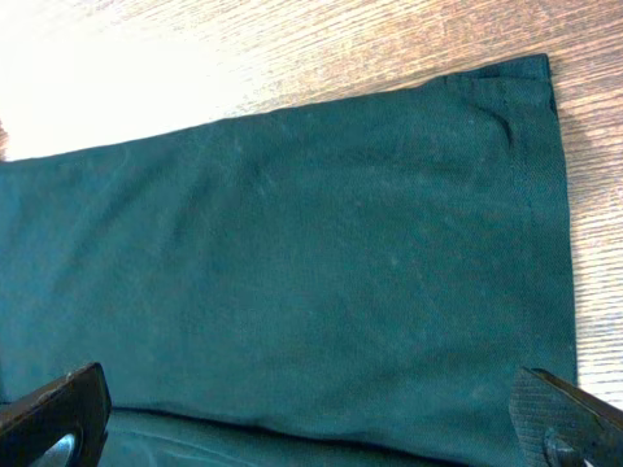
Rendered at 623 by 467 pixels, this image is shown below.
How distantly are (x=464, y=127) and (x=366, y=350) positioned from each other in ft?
0.379

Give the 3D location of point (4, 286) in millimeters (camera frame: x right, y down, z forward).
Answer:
(-220, 38, 303)

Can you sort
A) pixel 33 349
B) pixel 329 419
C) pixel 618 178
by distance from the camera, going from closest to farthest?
pixel 618 178 < pixel 329 419 < pixel 33 349

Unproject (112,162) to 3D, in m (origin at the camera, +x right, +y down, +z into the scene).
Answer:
(-0.126, -0.045, 0.267)

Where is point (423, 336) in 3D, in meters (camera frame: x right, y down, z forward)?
(0.053, 0.049, 0.198)

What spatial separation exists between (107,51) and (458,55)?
215 millimetres

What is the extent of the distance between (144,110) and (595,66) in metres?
0.237

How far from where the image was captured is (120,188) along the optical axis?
0.264 meters

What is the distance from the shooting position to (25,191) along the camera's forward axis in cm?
29.5

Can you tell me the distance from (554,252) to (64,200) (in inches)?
11.42

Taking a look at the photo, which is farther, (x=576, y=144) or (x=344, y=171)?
(x=344, y=171)

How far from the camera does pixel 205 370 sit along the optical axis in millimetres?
242

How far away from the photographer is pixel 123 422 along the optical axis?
0.856ft

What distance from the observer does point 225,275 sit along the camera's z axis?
237 mm

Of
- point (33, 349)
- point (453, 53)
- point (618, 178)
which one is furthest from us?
point (33, 349)

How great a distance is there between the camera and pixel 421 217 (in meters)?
0.198

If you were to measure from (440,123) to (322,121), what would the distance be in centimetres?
5.8

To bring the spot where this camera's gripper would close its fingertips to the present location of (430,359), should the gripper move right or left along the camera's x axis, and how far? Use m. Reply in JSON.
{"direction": "right", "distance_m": 0.054}

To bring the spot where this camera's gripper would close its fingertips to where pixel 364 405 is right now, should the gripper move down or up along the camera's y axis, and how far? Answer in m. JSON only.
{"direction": "down", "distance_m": 0.051}

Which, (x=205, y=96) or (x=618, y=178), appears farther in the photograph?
(x=205, y=96)

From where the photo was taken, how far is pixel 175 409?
250 mm

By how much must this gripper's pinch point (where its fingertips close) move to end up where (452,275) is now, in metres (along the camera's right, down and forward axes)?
(0.063, -0.015, 0.098)

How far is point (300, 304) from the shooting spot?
0.724ft

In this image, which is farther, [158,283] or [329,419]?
[158,283]

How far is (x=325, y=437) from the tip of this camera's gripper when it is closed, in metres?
0.140

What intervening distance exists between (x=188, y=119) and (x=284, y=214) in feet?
0.274

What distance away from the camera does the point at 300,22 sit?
221 millimetres
